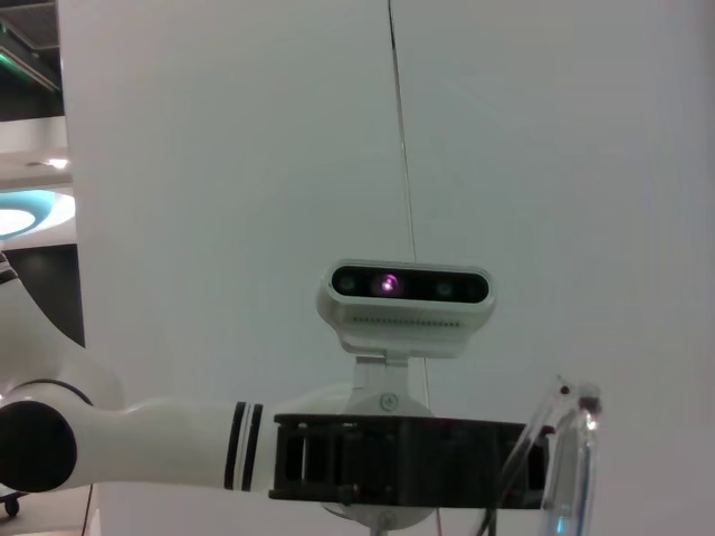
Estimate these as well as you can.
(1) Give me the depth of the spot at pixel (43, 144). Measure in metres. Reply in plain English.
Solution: The spot at pixel (43, 144) lies at roughly 5.392m from the camera.
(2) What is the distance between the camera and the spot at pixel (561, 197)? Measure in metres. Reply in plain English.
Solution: In this image, the depth of the spot at pixel (561, 197) is roughly 0.777m.
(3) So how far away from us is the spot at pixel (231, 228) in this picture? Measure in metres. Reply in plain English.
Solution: Along the camera's viewing axis, the spot at pixel (231, 228) is 0.789m out.
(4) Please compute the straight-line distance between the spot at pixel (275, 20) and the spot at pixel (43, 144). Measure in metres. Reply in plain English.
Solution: As the crow flies, the spot at pixel (275, 20) to the spot at pixel (43, 144) is 5.254m.
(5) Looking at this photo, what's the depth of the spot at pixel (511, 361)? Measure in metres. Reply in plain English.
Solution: Relative to the camera, the spot at pixel (511, 361) sits at a depth of 0.779m.
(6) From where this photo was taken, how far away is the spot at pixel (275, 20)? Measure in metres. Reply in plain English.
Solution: The spot at pixel (275, 20) sits 0.791m from the camera.
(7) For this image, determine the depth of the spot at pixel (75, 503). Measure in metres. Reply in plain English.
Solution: The range from the camera to the spot at pixel (75, 503) is 2.846m.
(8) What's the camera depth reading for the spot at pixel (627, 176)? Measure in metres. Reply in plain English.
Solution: From the look of it, the spot at pixel (627, 176) is 0.775m from the camera.
